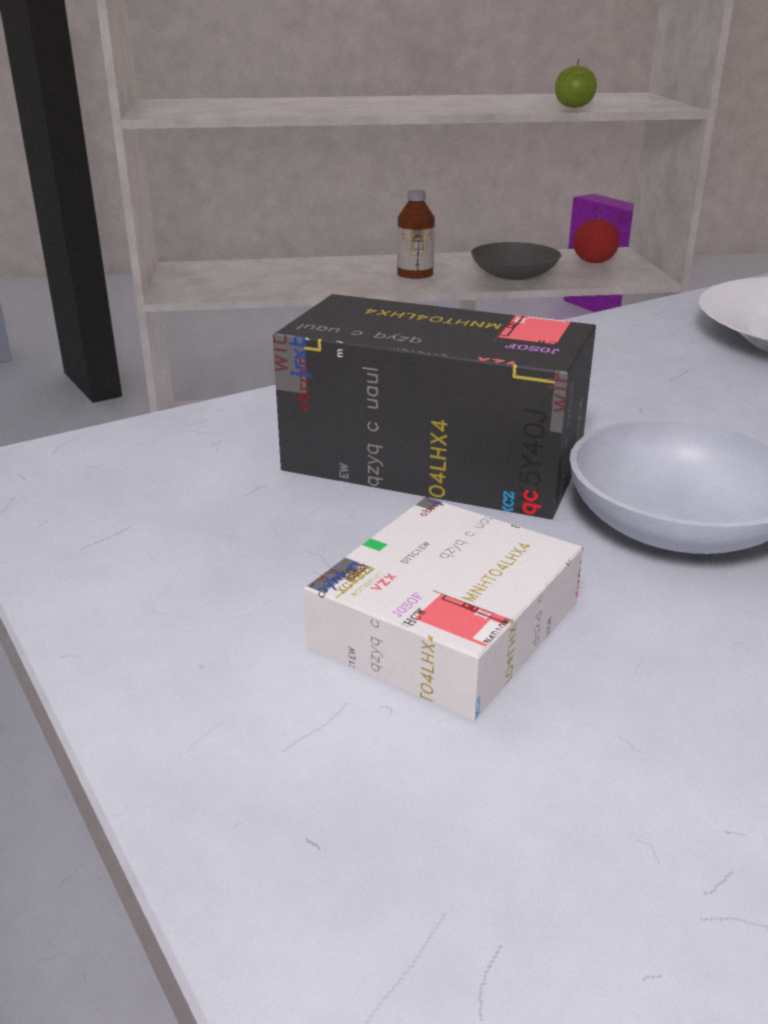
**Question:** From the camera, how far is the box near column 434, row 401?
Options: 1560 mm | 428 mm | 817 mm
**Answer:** 428 mm

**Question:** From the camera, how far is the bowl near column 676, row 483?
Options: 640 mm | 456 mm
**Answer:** 456 mm

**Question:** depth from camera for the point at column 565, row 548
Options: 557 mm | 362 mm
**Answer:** 362 mm

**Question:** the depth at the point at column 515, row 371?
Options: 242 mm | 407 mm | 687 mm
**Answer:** 407 mm

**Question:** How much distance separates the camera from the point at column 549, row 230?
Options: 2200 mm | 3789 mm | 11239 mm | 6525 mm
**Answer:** 3789 mm

